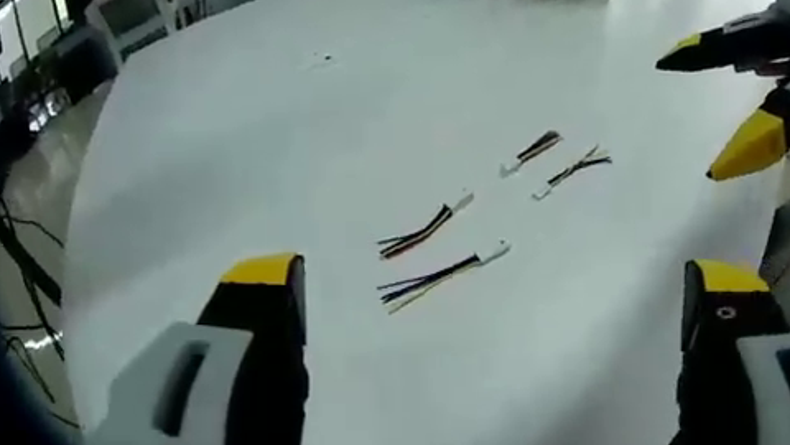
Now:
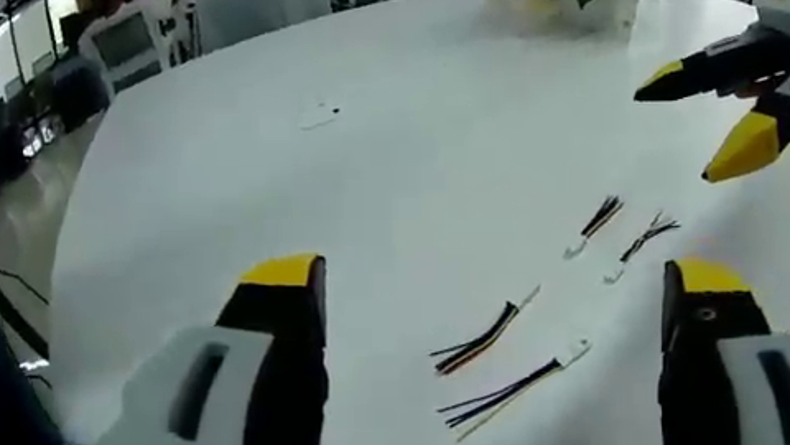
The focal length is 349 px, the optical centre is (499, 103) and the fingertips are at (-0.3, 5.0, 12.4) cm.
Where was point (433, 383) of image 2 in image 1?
[377, 265]
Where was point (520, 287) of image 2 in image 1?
[458, 195]
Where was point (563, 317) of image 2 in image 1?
[490, 222]
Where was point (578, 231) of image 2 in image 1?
[515, 155]
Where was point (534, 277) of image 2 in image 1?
[468, 185]
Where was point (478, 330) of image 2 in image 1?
[418, 227]
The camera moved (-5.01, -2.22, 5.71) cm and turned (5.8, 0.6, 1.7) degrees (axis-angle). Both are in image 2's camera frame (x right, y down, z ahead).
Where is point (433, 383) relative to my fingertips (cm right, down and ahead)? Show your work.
Same point in image 1: (377, 265)
Lens distortion: too large to triangulate
Depth by eye ≈ 15.7 cm
Right of the camera ≈ -4.0 cm
Down from the camera ≈ 16.9 cm
Offset = (right, down, depth) - fingertips = (-4.0, 16.9, 15.7) - (-0.3, 5.0, 12.4) = (-3.7, 11.9, 3.3) cm
Is that point where the fingertips would close? no
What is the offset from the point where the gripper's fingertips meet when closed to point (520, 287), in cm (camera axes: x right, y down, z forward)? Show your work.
Same point in image 1: (458, 195)
Lens distortion: large, but it has little effect on this depth
With the camera's turn undone = (458, 195) rotated by (-5.8, -0.6, -1.7) degrees = (456, 235)
Disparity in x = 456 - 520 = -64 px
Pixels from centre = 456 - 499 = -43 px
Depth = (focal length · move right - pixels from centre · move ahead) / disparity = (349 · (-5.01) - (-43) · 5.71) / (-64) = (-1748.49 - (-245.53)) / (-64) = -1502.96 / (-64) = 23.5 cm
Right of the camera ≈ 1.6 cm
Down from the camera ≈ 13.8 cm
Offset = (right, down, depth) - fingertips = (1.6, 13.8, 23.5) - (-0.3, 5.0, 12.4) = (1.9, 8.8, 11.1) cm
Is that point where the fingertips would close? no
